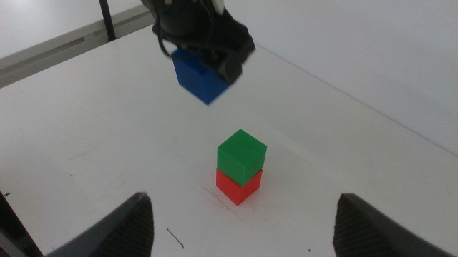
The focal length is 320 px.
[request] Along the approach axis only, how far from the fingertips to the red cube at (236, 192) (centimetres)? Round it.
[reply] 32cm
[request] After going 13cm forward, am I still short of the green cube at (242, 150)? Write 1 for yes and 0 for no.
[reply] 1
